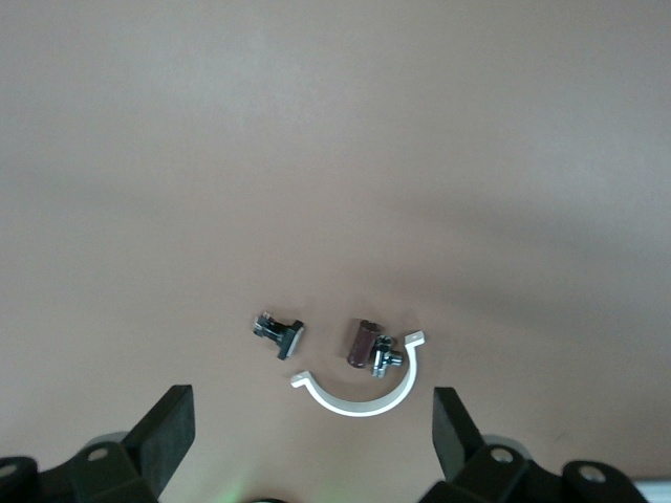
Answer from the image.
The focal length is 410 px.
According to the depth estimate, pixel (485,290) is 0.54m from the camera.
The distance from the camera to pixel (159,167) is 0.53m.
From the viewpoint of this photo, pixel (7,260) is 0.58m away.
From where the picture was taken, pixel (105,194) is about 0.54m away.
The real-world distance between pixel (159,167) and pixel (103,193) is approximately 0.09m.
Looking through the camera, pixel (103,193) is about 0.54m away.
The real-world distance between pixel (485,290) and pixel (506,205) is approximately 0.12m.
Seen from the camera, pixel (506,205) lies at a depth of 0.51m.
